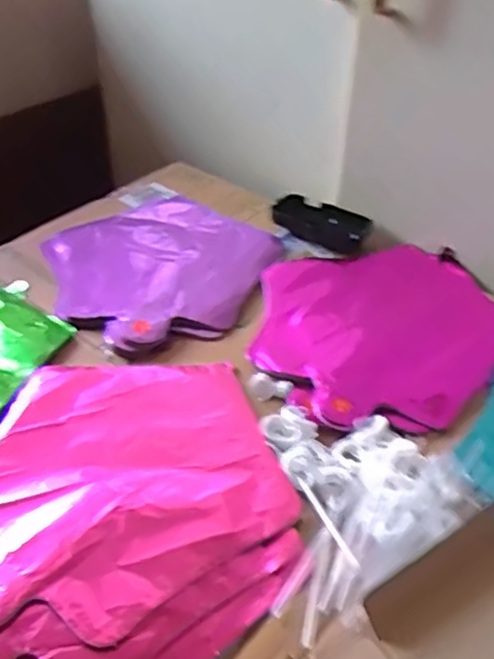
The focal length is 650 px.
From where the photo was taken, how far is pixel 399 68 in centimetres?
65.9

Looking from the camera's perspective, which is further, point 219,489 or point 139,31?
point 139,31

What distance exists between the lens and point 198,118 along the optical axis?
1.234 metres

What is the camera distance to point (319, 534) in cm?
43.4

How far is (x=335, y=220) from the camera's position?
755 millimetres

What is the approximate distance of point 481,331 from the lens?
59.9 cm

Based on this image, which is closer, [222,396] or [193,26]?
[222,396]

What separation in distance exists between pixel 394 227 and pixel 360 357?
0.738 ft

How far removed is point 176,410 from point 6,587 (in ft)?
0.603

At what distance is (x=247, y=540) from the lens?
0.428 metres

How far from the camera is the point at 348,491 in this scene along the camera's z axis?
0.456 meters

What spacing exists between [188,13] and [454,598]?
0.925 meters

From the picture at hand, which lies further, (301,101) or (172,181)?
(301,101)

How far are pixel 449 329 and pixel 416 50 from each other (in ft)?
0.890

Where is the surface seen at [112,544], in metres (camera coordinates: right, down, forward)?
(-0.088, 0.140, 0.420)

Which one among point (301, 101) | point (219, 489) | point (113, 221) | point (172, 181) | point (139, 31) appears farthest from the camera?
point (301, 101)

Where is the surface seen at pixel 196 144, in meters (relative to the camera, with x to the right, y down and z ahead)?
(-0.100, -0.364, 1.282)

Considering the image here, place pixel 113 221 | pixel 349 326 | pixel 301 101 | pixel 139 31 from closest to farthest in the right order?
pixel 349 326
pixel 113 221
pixel 139 31
pixel 301 101

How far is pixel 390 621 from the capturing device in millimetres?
389

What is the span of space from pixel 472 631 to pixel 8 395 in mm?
380

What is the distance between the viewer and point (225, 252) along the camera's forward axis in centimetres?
69.7

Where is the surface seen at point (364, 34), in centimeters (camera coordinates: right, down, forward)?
(11.6, -29.2, 65.6)

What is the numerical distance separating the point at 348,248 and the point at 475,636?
1.429 ft
